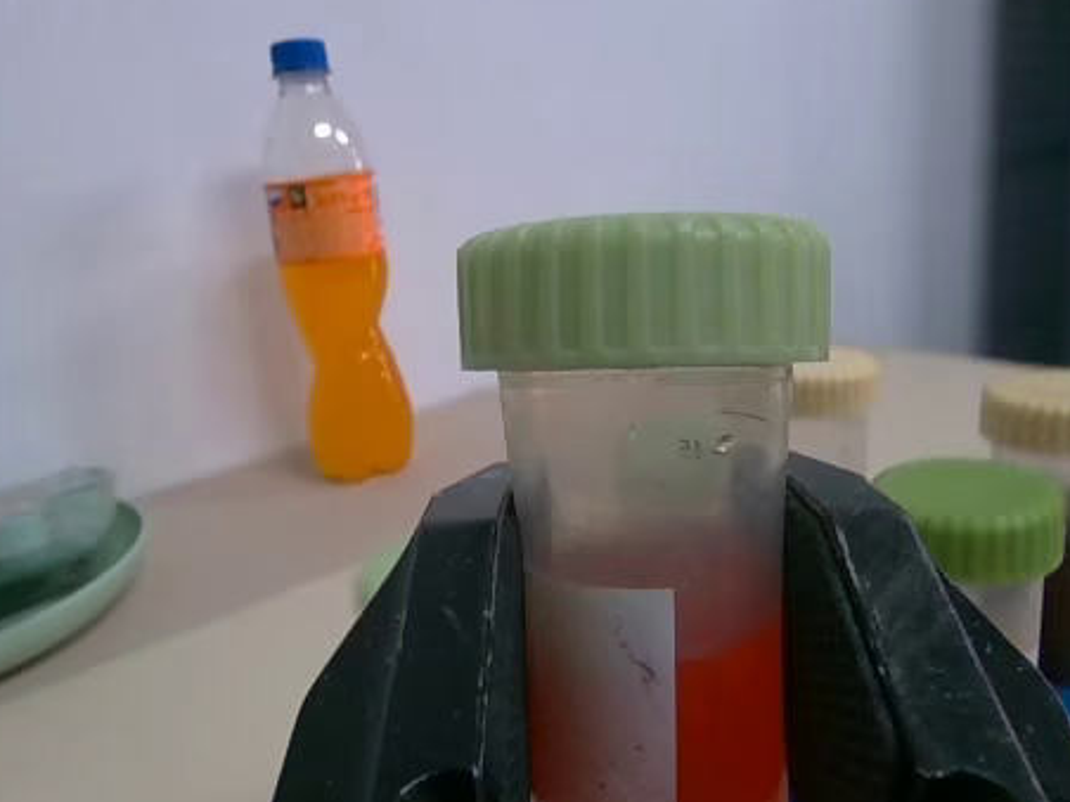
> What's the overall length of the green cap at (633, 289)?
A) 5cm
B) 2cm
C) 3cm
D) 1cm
C)
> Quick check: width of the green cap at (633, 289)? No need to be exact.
1cm.
